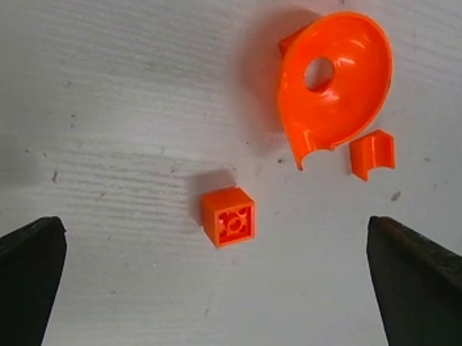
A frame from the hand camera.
Operator: Starting at the middle of the photo, does the path to the orange disc head towards or away from the right border?
(A) towards
(B) away from
Robot: (A) towards
Operator: Would the orange disc appear on the right or left if this photo were shown mirrored?
(A) left
(B) right
Robot: (A) left
